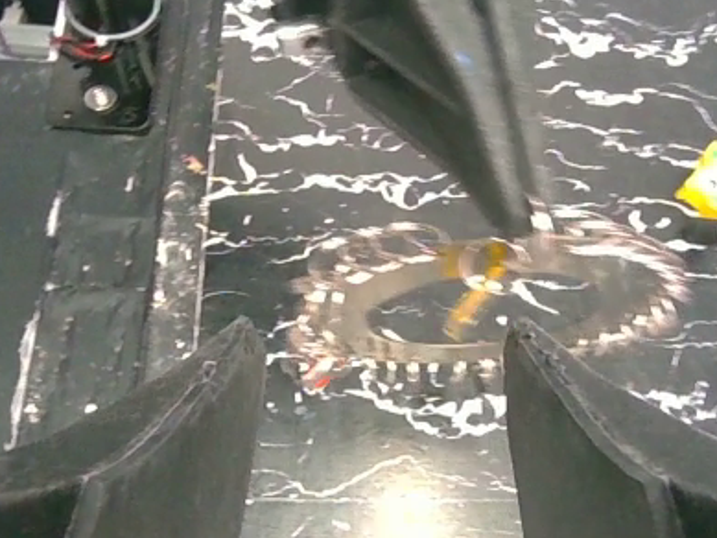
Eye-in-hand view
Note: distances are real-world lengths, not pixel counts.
[request] distance from pixel (26, 280) to pixel (448, 481)?
[reply] Approximately 286 mm.
[request] Is pixel (448, 481) nearer to the camera than pixel (675, 172), or the other way round?
[reply] Pixel (448, 481).
[request] Distance of pixel (26, 280) from the lens?
[reply] Approximately 454 mm.
[request] Work out which of pixel (231, 91) and pixel (87, 319) is closer to the camera.
[reply] Pixel (87, 319).
